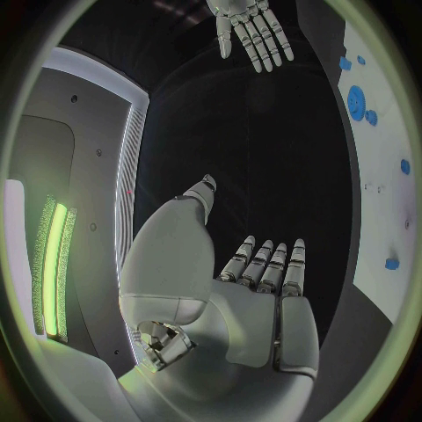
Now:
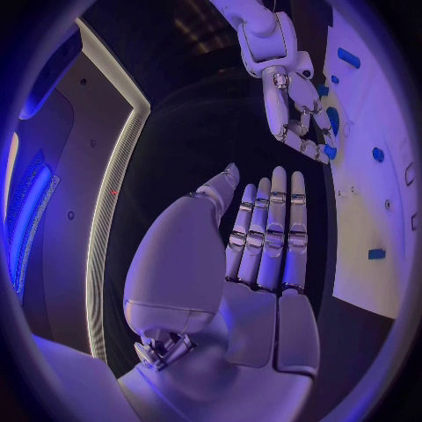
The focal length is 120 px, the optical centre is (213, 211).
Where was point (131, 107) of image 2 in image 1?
[129, 103]
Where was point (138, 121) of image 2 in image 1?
[139, 114]
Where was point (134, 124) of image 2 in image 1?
[135, 118]
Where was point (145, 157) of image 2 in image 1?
[154, 149]
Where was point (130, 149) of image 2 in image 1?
[137, 145]
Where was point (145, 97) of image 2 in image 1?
[141, 88]
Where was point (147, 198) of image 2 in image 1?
[164, 190]
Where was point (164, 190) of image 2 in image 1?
[180, 179]
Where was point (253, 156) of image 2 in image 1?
[269, 130]
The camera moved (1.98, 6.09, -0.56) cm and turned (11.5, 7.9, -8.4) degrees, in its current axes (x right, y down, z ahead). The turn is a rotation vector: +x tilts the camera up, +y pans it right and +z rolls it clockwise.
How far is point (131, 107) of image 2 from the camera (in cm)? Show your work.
Same point in image 1: (129, 103)
Lens distortion: too large to triangulate
Depth ≈ 112.8 cm
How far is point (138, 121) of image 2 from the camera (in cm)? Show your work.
Same point in image 1: (139, 114)
Lens distortion: too large to triangulate
Depth ≈ 123.8 cm
